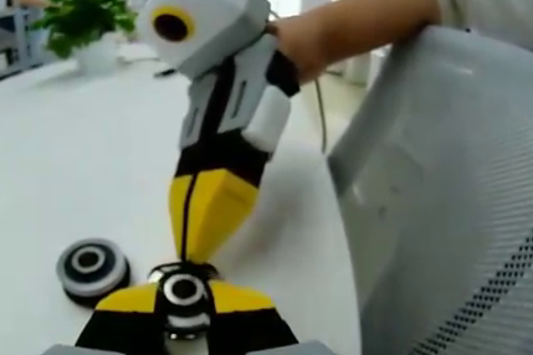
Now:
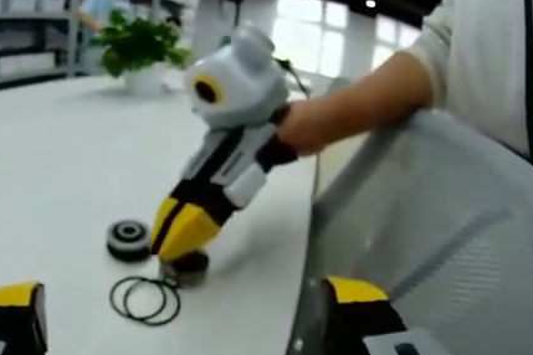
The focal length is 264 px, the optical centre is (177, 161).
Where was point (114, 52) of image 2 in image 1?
[60, 32]
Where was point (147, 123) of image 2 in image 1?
[104, 99]
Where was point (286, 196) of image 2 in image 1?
[296, 151]
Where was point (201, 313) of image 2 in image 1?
out of view
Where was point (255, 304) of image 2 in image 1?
[305, 332]
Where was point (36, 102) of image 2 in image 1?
out of view
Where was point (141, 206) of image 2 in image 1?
[106, 209]
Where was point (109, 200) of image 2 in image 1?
[64, 208]
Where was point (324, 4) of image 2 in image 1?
out of view
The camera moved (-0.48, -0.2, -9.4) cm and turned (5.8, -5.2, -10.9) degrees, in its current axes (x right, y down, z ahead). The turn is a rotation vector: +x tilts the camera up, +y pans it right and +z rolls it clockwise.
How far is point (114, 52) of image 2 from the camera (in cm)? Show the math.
Same point in image 1: (60, 32)
Lens distortion: too large to triangulate
Depth ≈ 83.5 cm
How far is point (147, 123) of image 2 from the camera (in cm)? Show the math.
Same point in image 1: (104, 99)
Lens distortion: small
Corrected for the turn = (104, 99) rotated by (-5.8, 5.2, 10.9) degrees = (140, 117)
Shift in x = 140 - 147 = -7 px, too small to triangulate
Depth ≈ 60.8 cm
